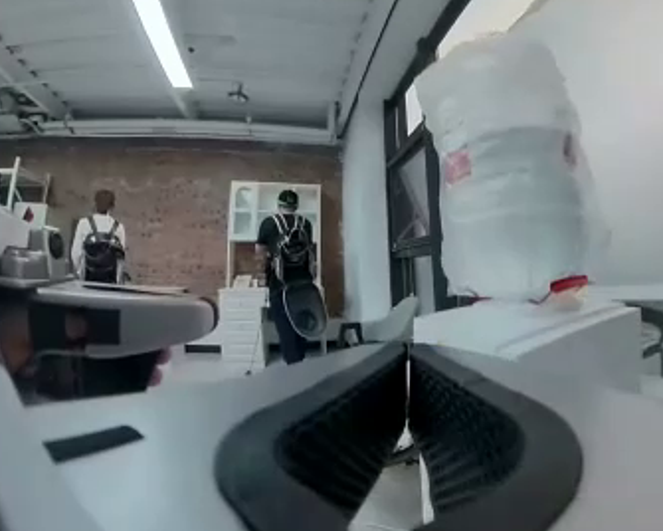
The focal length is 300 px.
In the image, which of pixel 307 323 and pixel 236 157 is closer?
pixel 307 323

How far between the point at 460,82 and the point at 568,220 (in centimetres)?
28.1

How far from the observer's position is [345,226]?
332.0cm

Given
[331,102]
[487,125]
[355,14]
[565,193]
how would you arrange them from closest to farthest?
1. [565,193]
2. [487,125]
3. [355,14]
4. [331,102]

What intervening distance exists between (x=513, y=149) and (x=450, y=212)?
0.150 meters

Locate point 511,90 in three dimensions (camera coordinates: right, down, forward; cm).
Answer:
(25.1, -25.1, 32.8)

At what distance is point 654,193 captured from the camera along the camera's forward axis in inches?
18.48

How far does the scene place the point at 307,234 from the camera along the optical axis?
2.532 metres

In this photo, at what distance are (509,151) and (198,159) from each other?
3.686m

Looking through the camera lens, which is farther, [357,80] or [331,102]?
[331,102]

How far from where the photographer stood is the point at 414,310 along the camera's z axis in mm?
1424

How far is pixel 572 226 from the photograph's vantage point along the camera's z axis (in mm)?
324

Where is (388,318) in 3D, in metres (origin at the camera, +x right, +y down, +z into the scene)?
(0.295, 0.284, 1.590)

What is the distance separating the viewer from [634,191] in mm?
528

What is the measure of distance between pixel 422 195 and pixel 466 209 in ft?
5.888

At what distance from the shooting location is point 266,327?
10.345 feet

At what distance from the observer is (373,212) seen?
2.529m

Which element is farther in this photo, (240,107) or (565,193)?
(240,107)

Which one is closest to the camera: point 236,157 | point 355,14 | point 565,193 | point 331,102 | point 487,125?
point 565,193

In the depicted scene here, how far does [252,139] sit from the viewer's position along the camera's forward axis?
11.055 feet

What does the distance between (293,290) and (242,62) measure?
2.076m

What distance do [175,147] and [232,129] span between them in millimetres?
797

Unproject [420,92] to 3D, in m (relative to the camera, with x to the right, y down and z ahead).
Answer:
(0.156, -0.325, 0.483)
